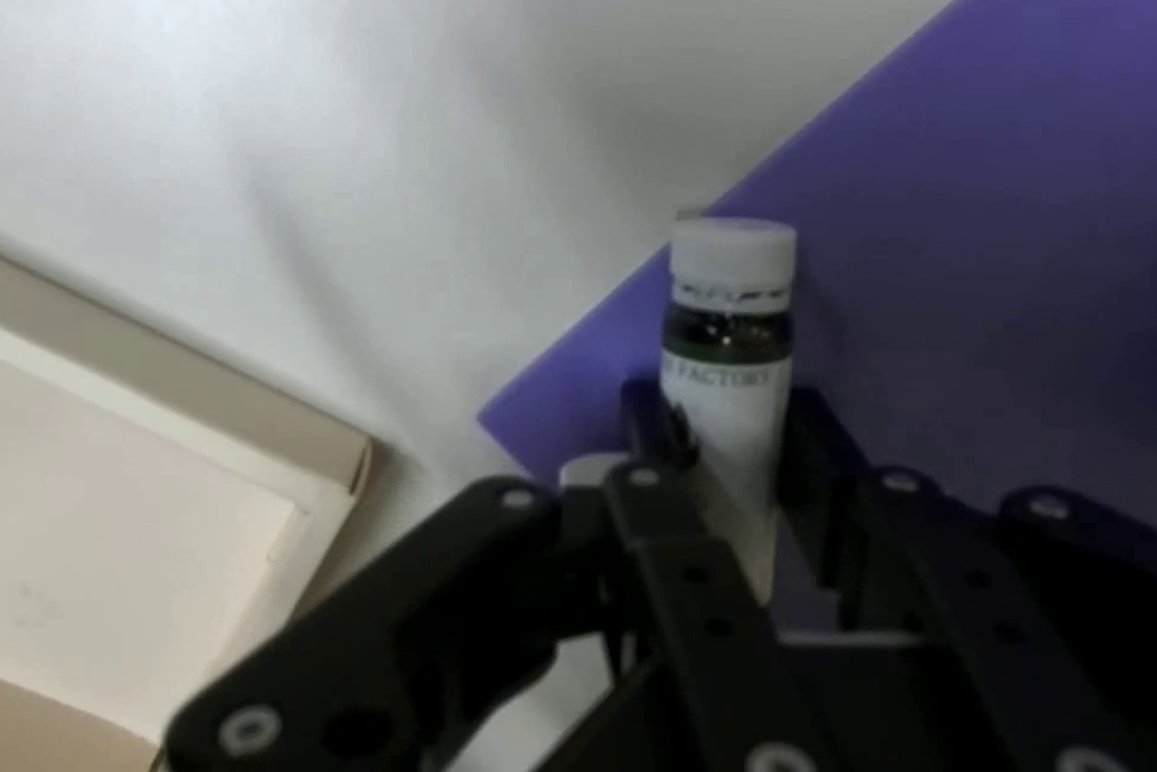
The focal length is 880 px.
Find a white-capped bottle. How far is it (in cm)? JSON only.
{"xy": [734, 394], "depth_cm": 14.9}
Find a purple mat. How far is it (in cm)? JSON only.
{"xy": [994, 208], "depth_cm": 17.5}
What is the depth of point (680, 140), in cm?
16.6
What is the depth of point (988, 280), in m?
0.179
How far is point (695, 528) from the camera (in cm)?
11.6
